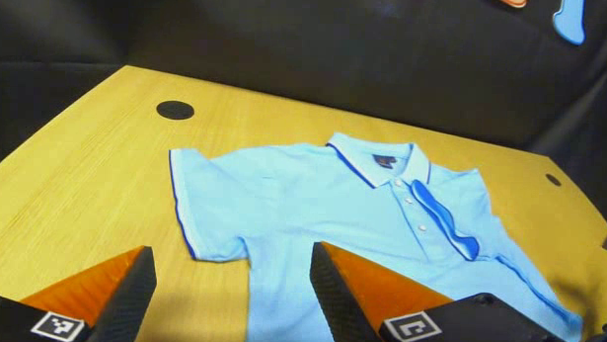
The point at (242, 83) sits 49.5cm from the camera.
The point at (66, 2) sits 32.6cm from the camera.
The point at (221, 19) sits 41.4cm from the camera.
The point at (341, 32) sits 44.9cm from the camera.
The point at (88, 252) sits 17.7cm from the camera.
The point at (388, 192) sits 37.4cm from the camera.
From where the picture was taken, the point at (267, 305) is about 20.1cm away.
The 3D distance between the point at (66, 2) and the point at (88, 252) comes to 45.6cm.
